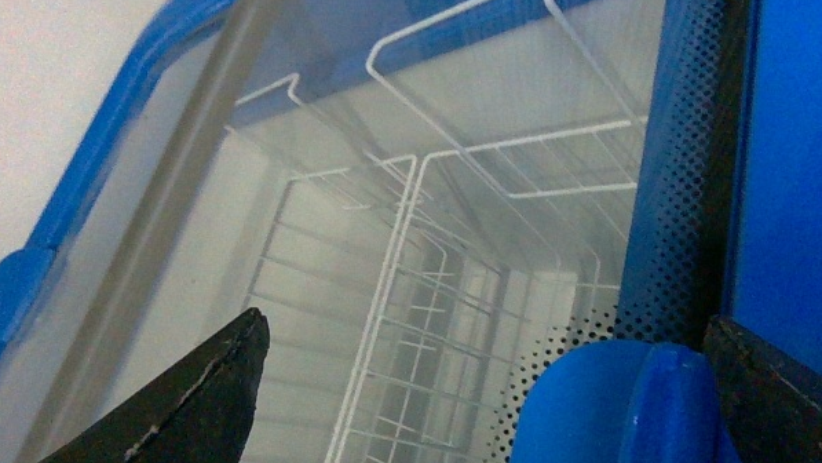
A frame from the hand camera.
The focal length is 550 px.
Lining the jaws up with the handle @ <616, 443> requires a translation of 0.023 m right and 0.016 m down.
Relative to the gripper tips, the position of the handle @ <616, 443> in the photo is lower.
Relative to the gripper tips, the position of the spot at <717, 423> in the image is lower.
